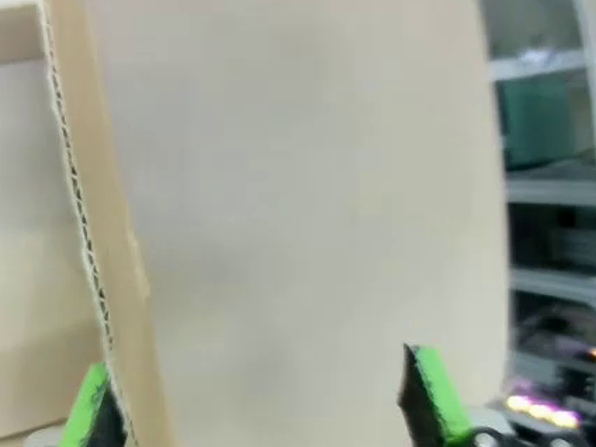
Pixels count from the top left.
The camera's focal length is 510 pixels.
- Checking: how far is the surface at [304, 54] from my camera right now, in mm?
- 407 mm
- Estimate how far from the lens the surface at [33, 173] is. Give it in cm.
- 29.4 cm
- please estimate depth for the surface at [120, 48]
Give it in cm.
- 32.7 cm
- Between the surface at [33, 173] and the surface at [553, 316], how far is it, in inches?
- 72.3 in
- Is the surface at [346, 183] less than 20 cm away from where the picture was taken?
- No
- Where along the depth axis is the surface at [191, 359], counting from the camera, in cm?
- 36.9 cm
